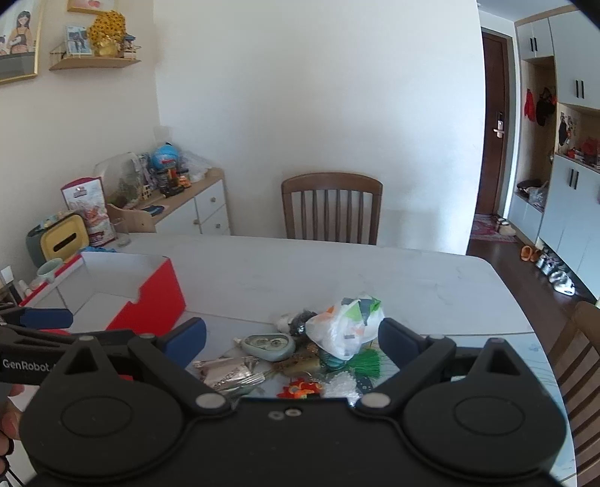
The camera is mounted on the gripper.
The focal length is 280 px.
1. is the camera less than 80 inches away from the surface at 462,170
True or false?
True
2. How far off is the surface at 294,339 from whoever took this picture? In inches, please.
15.8 inches
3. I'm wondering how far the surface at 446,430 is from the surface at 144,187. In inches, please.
51.5 inches
